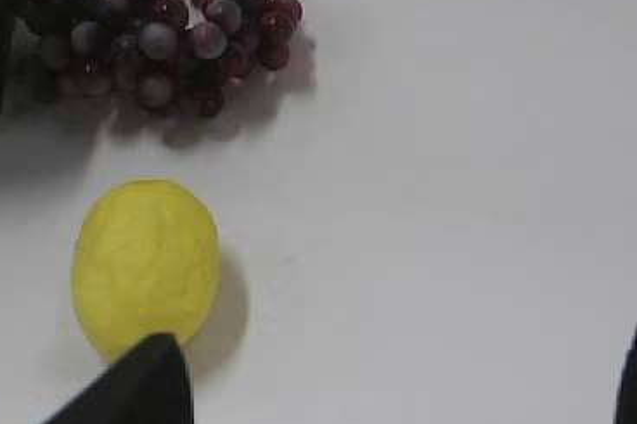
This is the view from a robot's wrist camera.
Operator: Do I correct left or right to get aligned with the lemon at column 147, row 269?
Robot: Left.
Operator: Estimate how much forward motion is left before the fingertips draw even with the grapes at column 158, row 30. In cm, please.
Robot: 33.3 cm.
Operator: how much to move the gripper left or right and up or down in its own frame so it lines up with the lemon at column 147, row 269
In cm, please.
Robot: 10.4 cm to the left, 8.9 cm down.
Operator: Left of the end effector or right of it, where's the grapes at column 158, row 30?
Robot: Left.
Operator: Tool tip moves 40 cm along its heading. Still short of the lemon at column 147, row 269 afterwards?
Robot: No.
